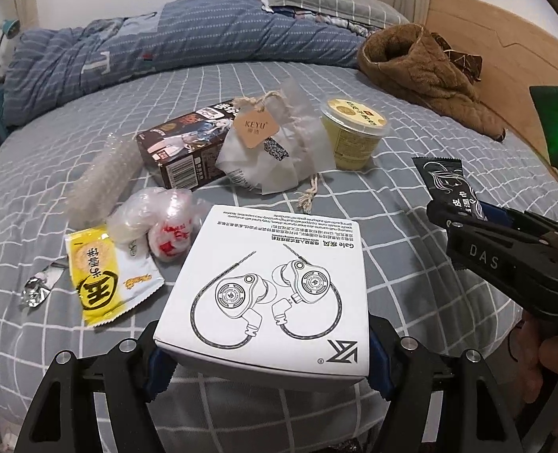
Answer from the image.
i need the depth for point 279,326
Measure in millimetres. 71 mm or so.
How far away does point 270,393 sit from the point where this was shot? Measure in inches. Close to 5 in.
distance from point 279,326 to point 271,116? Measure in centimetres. It's about 19 cm.
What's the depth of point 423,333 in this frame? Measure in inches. It's 6 in away.
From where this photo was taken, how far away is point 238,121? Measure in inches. I'd say 8 in.
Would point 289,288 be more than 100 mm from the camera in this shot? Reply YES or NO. NO.
